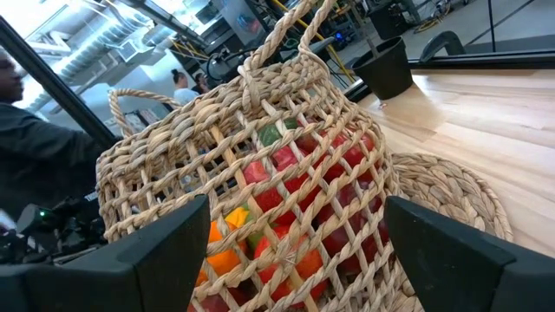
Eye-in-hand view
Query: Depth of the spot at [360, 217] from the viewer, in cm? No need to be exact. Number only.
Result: 21
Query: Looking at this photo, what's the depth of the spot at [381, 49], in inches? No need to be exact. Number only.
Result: 26
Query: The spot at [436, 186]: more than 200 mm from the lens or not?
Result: Yes.
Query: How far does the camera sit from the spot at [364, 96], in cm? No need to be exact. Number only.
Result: 75
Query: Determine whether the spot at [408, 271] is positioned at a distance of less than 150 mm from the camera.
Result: Yes.
